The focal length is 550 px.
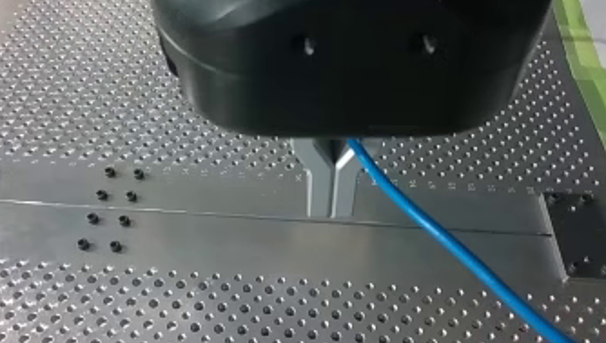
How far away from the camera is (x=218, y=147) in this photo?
603 millimetres

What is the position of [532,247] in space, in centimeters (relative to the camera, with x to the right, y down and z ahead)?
(21.8, 7.3, 53.2)

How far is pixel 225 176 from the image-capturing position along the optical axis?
22.66 inches

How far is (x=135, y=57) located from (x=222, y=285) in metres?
0.353

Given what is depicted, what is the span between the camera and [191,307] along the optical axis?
0.476 metres

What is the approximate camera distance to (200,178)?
0.573 metres

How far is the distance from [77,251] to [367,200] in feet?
0.935

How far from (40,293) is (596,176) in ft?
1.843

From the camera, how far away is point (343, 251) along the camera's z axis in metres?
0.520

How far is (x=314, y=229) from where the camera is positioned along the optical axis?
1.757 feet

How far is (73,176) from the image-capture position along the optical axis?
0.568m

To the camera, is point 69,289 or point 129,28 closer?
point 69,289

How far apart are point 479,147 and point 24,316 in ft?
1.585

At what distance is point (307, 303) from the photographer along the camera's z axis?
483 mm

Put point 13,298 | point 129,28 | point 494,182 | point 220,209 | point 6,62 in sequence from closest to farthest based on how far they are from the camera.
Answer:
point 13,298
point 220,209
point 494,182
point 6,62
point 129,28

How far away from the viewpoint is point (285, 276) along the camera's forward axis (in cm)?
50.0

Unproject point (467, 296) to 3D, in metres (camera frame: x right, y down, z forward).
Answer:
(0.146, 0.112, 0.494)

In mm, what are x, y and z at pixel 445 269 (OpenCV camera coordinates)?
(132, 91, 513)

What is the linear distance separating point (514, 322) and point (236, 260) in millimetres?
250

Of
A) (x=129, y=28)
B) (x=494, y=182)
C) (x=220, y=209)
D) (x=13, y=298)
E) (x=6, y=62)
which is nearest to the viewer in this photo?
(x=13, y=298)

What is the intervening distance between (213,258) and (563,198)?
1.165 feet

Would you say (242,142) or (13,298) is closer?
(13,298)

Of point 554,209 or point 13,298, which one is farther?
point 554,209
